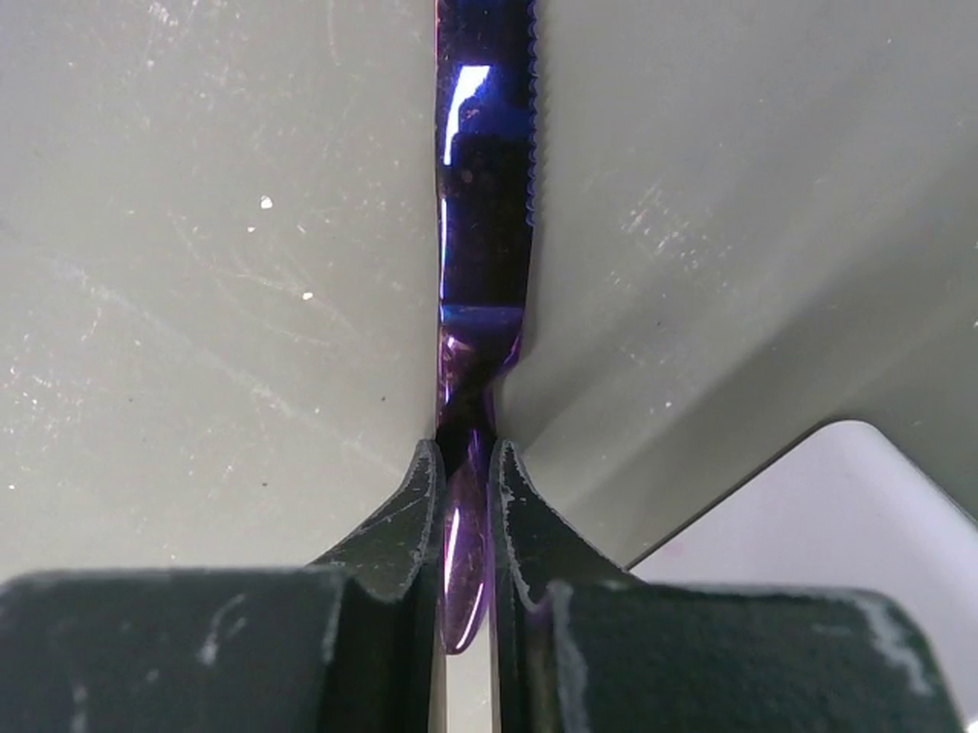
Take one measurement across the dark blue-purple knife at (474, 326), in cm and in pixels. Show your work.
Real size ≈ 1.8 cm
Endpoints: (439, 326), (521, 326)
Size in pixels = 521 − 439 = 82 px
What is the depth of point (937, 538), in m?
0.106
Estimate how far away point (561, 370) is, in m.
0.139
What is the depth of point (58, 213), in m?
0.128
